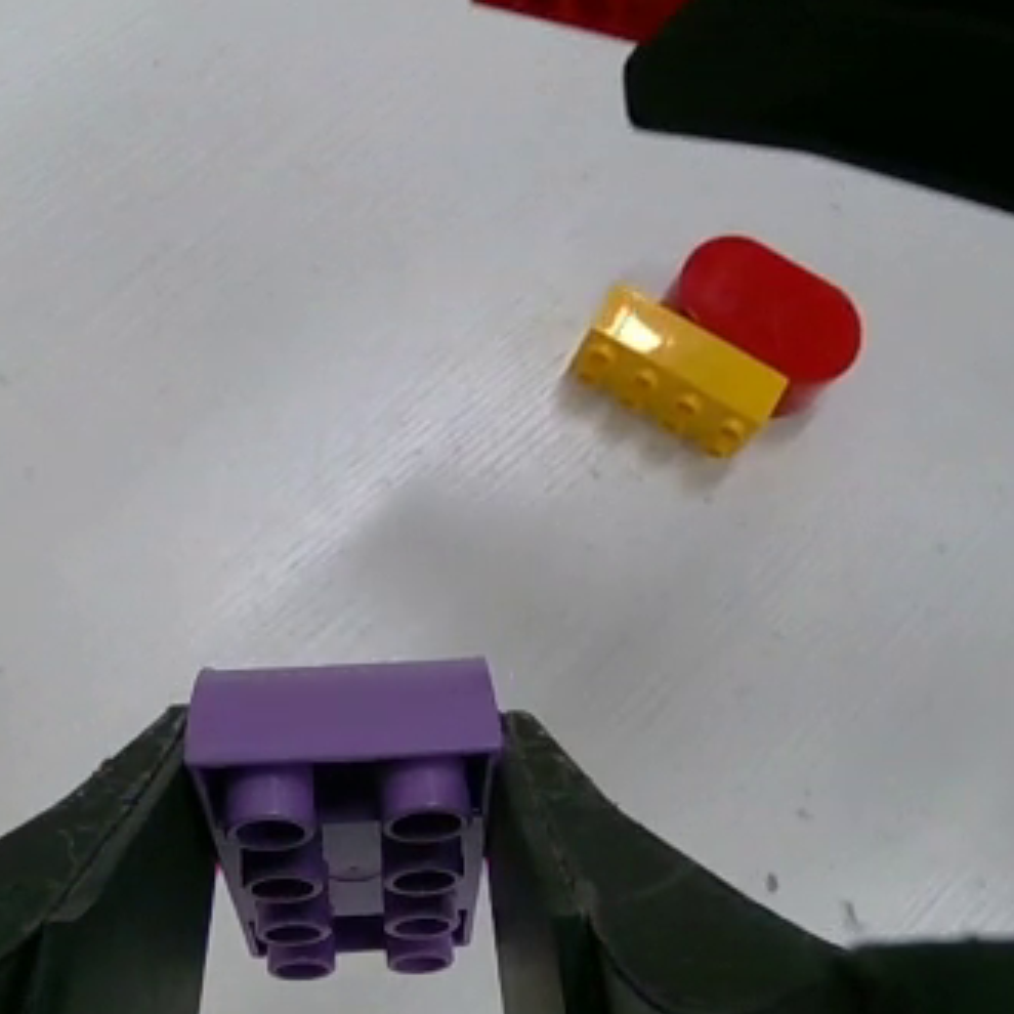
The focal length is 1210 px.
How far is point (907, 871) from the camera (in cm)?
38.2
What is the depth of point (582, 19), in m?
0.186
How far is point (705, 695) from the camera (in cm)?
38.8
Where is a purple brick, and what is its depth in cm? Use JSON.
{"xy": [342, 778], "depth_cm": 12.7}
